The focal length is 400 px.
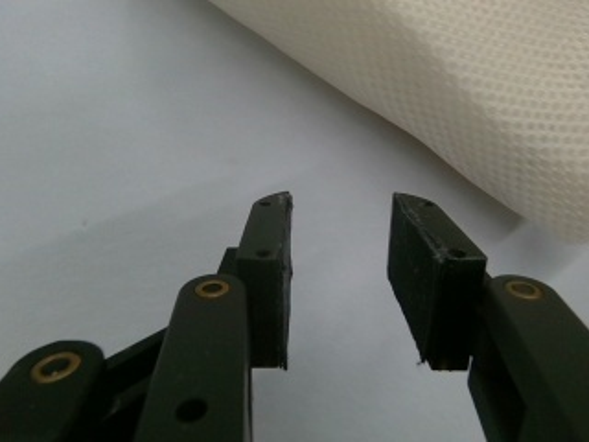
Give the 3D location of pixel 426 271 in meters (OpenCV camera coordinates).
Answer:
(0.027, 0.011, 0.082)

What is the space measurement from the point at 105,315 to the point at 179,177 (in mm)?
57

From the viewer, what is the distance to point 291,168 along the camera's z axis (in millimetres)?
174

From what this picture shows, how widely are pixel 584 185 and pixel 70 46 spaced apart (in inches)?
8.36

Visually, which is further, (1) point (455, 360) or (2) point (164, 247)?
(2) point (164, 247)

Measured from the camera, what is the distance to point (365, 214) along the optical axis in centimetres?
17.4

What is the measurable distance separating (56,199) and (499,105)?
16.7 centimetres

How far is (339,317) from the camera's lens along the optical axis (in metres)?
0.15

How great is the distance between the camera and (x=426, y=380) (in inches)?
5.97

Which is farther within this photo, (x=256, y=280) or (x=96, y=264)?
(x=96, y=264)

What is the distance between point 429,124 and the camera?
168 mm

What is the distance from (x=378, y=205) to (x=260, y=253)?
0.356 feet

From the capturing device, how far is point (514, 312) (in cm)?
6.6

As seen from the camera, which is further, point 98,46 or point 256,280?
point 98,46

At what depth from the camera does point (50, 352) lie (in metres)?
0.06

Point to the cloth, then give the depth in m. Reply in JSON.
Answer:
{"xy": [499, 102], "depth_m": 0.150}

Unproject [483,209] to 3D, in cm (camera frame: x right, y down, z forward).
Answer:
(9.2, -0.6, 19.2)

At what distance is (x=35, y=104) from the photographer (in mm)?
154
